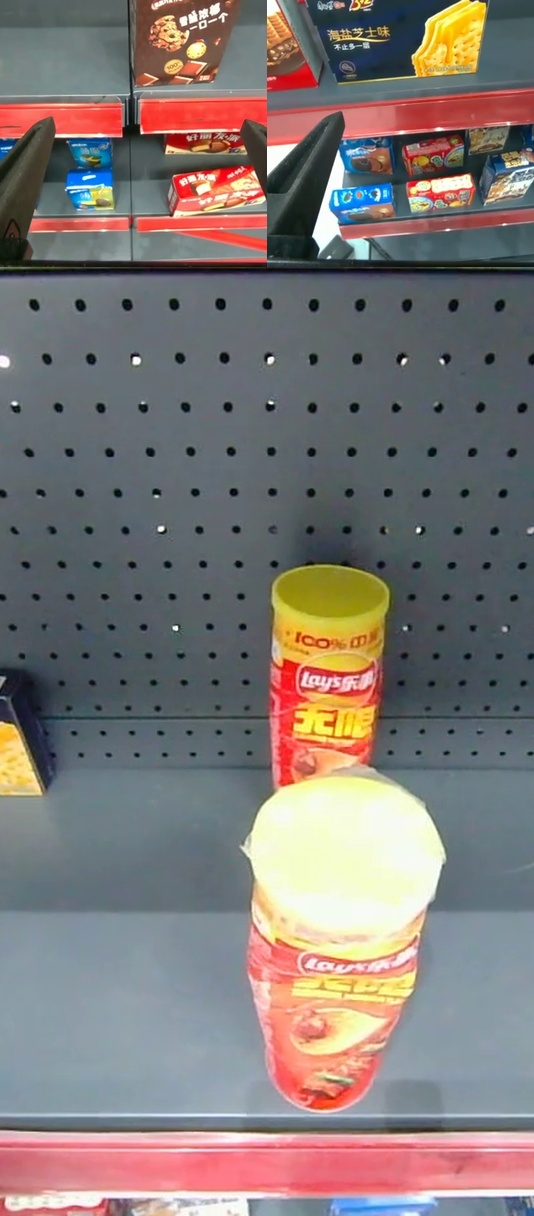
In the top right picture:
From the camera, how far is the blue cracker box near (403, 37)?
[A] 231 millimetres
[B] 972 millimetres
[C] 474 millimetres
[A] 231 millimetres
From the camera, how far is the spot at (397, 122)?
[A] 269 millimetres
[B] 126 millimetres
[A] 269 millimetres
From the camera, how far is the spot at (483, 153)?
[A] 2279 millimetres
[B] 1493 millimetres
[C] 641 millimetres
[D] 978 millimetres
[C] 641 millimetres
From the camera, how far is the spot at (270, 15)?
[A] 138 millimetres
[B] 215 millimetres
[B] 215 millimetres
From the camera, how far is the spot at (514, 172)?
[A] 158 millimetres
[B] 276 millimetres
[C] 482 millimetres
[C] 482 millimetres
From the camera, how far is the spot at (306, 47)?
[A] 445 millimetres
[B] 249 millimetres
[B] 249 millimetres
